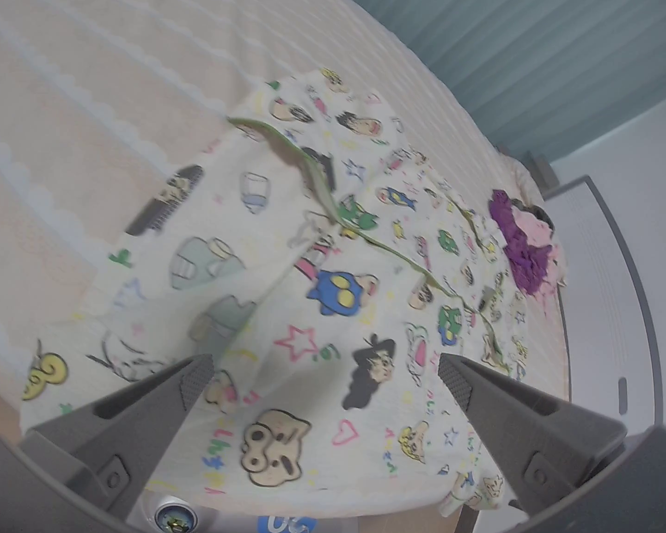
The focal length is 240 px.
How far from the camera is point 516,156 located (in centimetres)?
138.5

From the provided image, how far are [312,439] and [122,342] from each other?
5.12 inches

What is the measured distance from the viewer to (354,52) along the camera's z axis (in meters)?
0.403

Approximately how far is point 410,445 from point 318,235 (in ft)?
0.688

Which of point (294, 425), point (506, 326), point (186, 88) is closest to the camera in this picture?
point (294, 425)

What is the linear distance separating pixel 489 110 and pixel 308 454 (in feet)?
5.989

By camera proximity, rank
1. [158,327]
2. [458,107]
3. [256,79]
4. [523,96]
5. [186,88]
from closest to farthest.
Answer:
[158,327]
[186,88]
[256,79]
[458,107]
[523,96]

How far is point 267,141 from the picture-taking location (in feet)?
0.608

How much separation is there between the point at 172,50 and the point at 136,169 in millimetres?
164

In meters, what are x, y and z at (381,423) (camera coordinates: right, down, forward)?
(0.039, 0.129, 0.177)

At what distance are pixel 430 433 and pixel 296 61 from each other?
49.0 cm

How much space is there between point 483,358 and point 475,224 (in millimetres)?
239

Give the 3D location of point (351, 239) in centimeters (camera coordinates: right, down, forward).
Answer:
(1.6, -2.3, 20.9)

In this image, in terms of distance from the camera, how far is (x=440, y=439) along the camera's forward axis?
0.216 metres

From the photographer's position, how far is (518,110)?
1.102 metres

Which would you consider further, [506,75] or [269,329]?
[506,75]

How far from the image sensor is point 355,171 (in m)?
0.238

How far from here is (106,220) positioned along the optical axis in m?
0.107

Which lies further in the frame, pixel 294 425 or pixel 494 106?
pixel 494 106

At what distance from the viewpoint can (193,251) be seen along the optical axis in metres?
0.132

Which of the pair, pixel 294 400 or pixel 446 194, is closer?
pixel 294 400

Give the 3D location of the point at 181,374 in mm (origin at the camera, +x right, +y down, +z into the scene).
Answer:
(-52, 39, 72)

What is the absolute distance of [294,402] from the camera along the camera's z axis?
143mm
